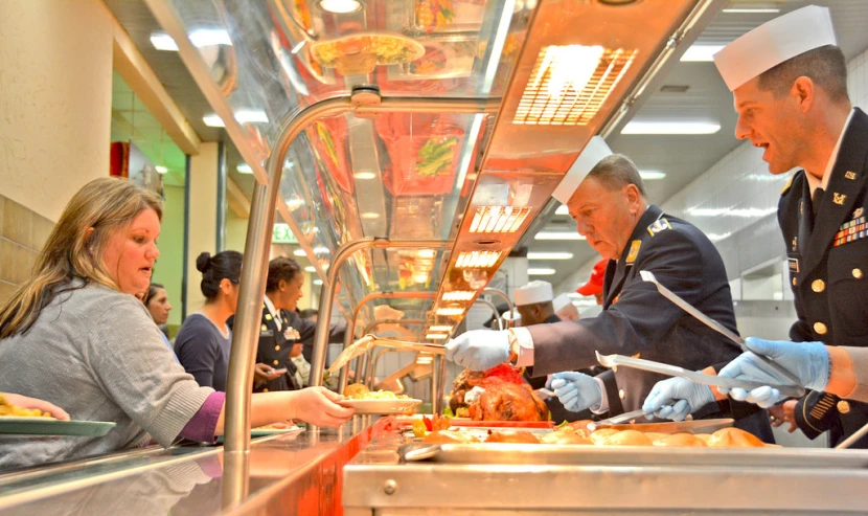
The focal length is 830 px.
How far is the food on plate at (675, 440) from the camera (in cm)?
113.1
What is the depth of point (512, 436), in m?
1.182
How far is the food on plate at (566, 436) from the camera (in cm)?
124.4
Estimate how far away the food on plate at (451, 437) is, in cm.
122.4
